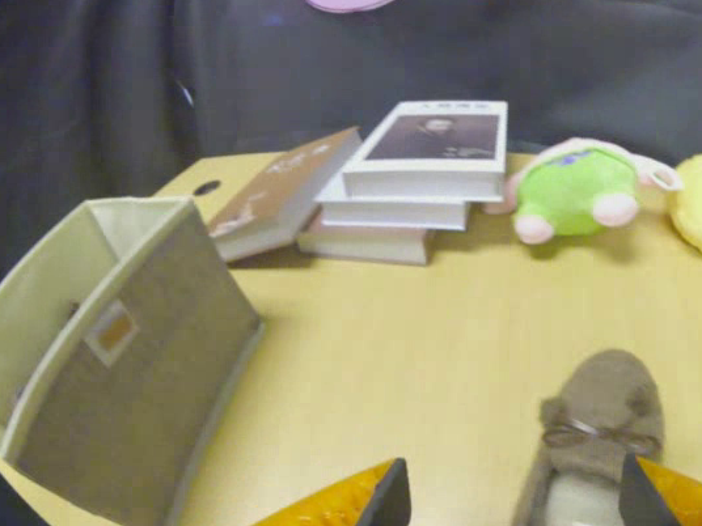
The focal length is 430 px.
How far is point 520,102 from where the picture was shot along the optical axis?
2.265ft

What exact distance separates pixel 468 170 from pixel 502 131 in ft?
0.428

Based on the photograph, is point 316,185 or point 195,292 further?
point 316,185

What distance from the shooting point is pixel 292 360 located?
1.331ft

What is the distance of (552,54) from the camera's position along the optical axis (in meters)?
0.606

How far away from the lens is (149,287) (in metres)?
0.298

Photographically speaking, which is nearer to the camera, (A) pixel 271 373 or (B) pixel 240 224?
(A) pixel 271 373

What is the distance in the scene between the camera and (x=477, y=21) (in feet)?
2.062

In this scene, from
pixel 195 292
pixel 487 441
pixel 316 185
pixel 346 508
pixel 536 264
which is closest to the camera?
pixel 346 508

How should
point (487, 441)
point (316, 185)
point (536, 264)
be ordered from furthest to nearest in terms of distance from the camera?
point (316, 185) → point (536, 264) → point (487, 441)

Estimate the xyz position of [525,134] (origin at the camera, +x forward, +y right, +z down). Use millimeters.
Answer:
(724, 304, -285)

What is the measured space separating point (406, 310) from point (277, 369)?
14.4 cm

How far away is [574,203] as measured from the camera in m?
0.401

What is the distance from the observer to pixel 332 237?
491 mm

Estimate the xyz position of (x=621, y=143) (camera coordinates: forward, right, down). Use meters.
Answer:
(0.640, 0.463, -0.268)

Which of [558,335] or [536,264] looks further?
[536,264]

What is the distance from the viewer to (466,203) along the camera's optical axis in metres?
0.431

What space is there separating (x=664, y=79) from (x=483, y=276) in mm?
539

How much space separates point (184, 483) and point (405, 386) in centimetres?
23.0

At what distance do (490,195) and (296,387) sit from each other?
0.286 m

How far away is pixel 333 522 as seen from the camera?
10.0 centimetres

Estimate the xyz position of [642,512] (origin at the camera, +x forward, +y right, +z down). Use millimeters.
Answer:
(85, 79, 87)

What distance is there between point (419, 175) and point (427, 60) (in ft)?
1.465
